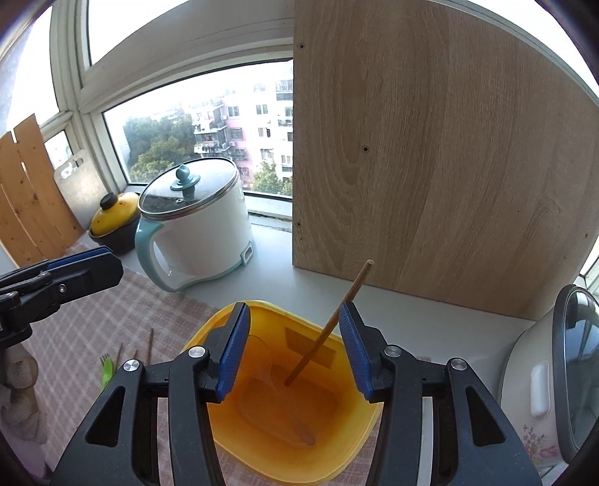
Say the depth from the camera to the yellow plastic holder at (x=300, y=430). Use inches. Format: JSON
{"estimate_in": 8.0}
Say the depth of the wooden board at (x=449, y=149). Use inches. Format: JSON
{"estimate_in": 7.7}
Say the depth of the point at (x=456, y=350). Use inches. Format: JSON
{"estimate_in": 10.0}
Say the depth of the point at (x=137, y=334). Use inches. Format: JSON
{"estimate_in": 11.5}
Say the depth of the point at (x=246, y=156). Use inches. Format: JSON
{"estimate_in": 17.3}
